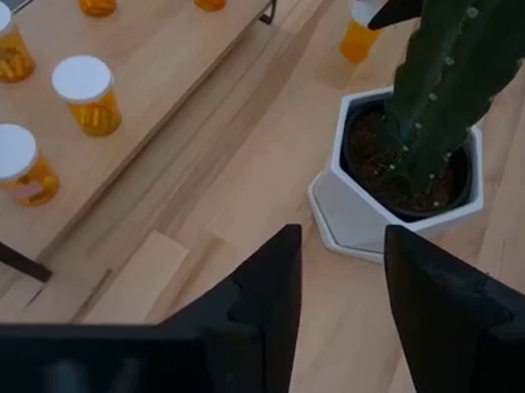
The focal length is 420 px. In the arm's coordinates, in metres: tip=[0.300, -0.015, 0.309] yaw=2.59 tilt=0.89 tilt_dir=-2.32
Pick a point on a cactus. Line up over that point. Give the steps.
Cactus: pixel (490, 9)
Spot straight below the gripper: (240, 362)
Gap right in the picture ≈ 0.083 m
Gap up in the picture ≈ 0.134 m
Picture right, in the arm's axes = (cos(yaw), sin(yaw)) = (cos(2.59), sin(2.59)) = (-0.852, 0.524)
Picture up, in the arm's axes = (-sin(yaw), cos(yaw)) = (-0.524, -0.852)
Move = gap right * picture right + gap up * picture up = 0.083 * (-0.852, 0.524) + 0.134 * (-0.524, -0.852) = (-0.141, -0.071) m
Target = tip + move = (0.300, -0.015) + (-0.141, -0.071) = (0.159, -0.086) m
Distance to move = sqrt((-0.141)^2 + (-0.071)^2) = 0.158 m
Already lined up (within 0.02 m)? 0.158 >= 0.02, so no
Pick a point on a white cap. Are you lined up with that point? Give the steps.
White cap: pixel (1, 151)
Spot straight below the gripper: (240, 362)
Gap right in the picture ≈ -0.194 m
Gap up in the picture ≈ 0.126 m
Picture right, in the arm's axes = (cos(yaw), sin(yaw)) = (cos(2.59), sin(2.59)) = (-0.852, 0.524)
Picture up, in the arm's axes = (-sin(yaw), cos(yaw)) = (-0.524, -0.852)
Move = gap right * picture right + gap up * picture up = -0.194 * (-0.852, 0.524) + 0.126 * (-0.524, -0.852) = (0.099, -0.209) m
Target = tip + move = (0.300, -0.015) + (0.099, -0.209) = (0.399, -0.224) m
Distance to move = sqrt(0.099^2 + (-0.209)^2) = 0.231 m
Lined up (within 0.02 m)? 0.231 >= 0.02, so no
